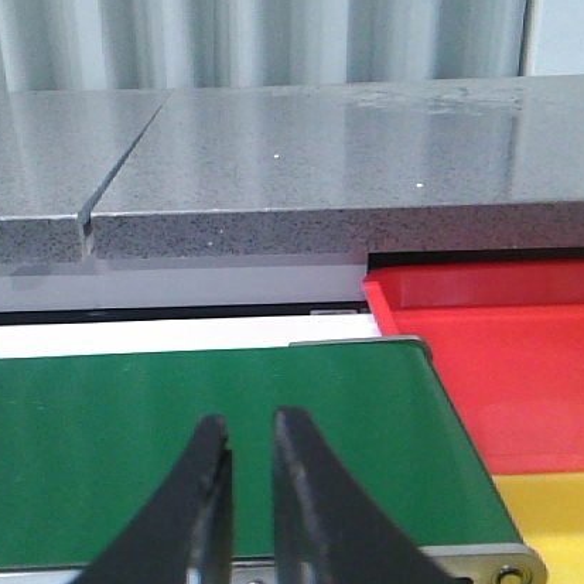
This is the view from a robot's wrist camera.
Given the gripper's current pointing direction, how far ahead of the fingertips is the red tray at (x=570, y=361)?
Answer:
Looks like 324 mm.
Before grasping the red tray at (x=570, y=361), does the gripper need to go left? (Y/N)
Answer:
N.
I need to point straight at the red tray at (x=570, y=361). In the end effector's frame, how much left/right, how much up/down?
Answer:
It's 219 mm right and 151 mm down.
